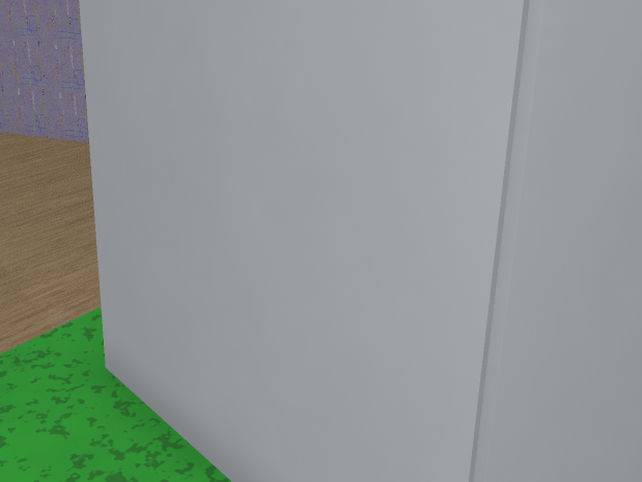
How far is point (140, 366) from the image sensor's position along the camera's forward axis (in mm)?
643

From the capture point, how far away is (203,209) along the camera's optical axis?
1.694ft

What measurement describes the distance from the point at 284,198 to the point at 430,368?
125mm

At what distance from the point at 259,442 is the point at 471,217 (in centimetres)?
24.6

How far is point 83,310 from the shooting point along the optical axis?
8.319ft

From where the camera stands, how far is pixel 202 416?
1.896ft

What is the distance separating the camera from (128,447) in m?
0.597

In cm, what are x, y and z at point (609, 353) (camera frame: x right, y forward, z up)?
(14.6, 42.1, -5.7)

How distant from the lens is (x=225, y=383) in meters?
0.542

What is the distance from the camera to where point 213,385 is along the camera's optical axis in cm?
55.7

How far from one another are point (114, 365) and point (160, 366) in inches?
3.39

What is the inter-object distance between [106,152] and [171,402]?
0.629ft

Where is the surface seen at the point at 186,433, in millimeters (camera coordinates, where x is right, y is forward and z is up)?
(-99, 605, -141)

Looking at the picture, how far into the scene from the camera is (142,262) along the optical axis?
0.601m

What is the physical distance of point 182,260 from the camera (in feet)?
1.814

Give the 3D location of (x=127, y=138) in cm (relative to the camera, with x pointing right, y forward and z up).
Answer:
(-13.6, 57.8, 7.2)

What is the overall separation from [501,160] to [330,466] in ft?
0.730
